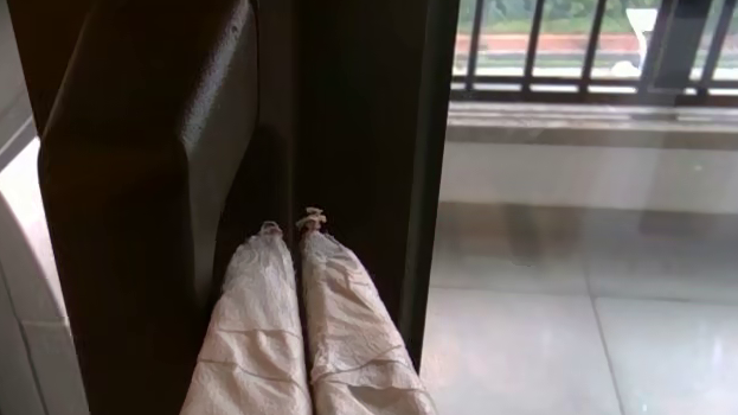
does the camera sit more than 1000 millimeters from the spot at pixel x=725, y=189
yes
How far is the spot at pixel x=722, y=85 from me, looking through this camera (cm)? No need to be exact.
179 centimeters
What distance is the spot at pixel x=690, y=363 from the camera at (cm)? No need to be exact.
155 centimeters
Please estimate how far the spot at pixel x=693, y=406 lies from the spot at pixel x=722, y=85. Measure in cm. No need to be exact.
70 centimeters
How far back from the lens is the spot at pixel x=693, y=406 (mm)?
1463 millimeters
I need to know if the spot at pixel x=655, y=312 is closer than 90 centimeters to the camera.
no
